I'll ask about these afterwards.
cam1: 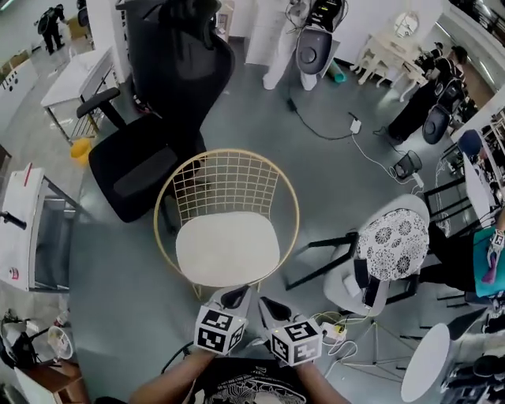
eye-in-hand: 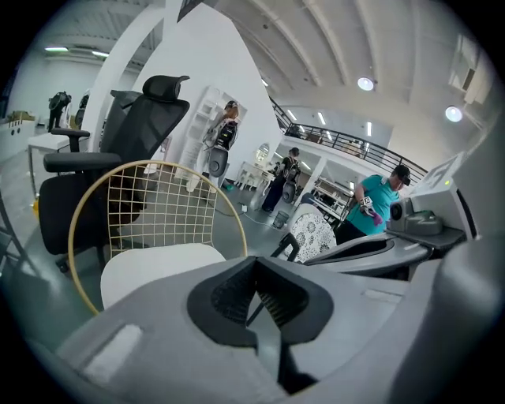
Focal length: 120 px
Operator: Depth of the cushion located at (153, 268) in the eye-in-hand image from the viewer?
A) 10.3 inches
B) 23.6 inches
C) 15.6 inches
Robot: A) 10.3 inches
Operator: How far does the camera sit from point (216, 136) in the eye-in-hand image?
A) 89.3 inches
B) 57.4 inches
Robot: B) 57.4 inches
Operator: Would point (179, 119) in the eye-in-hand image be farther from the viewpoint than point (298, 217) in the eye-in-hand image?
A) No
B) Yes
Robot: A) No
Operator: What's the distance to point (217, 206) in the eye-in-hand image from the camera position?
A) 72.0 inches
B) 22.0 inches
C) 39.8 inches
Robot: A) 72.0 inches
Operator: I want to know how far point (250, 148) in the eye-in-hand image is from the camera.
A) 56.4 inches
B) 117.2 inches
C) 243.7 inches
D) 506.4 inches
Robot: B) 117.2 inches
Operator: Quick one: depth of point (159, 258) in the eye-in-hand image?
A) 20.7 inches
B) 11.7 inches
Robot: B) 11.7 inches
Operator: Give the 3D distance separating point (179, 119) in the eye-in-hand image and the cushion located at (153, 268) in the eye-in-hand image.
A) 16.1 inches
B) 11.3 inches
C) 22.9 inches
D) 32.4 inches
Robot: C) 22.9 inches
